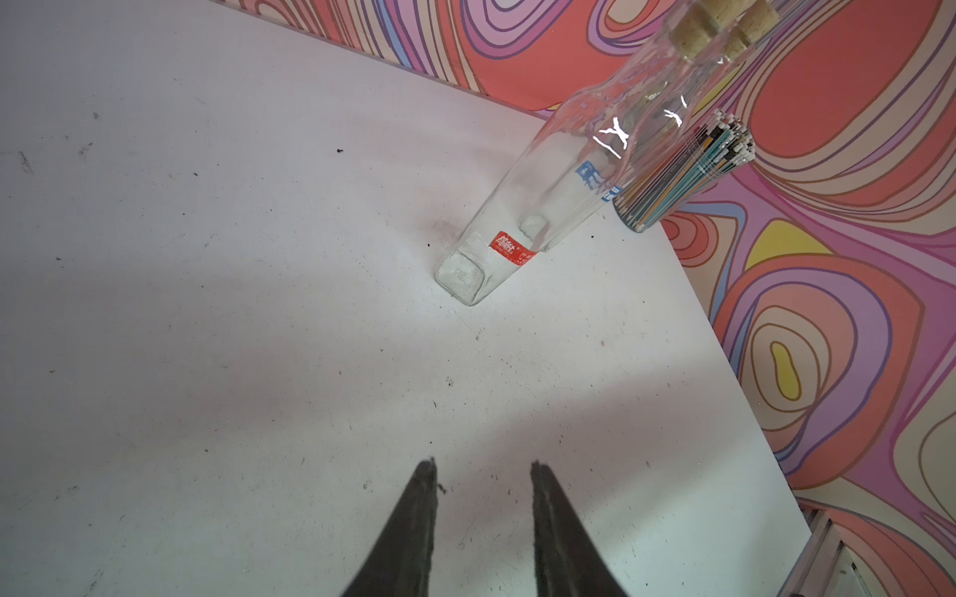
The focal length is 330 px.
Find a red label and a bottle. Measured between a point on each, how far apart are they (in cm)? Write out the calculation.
Red label: pixel (506, 245), depth ≈ 26.1 cm
Bottle: pixel (565, 172), depth ≈ 21.0 cm
Difference in the image plane ≈ 4.9 cm
Depth difference = 26.1 − 21.0 = 5.1 cm
Total distance = √(difference in the image plane² + depth difference²) = √(4.9² + 5.1²) = 7.1 cm
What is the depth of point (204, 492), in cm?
19.0
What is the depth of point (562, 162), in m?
0.207
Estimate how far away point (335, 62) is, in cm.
38.5
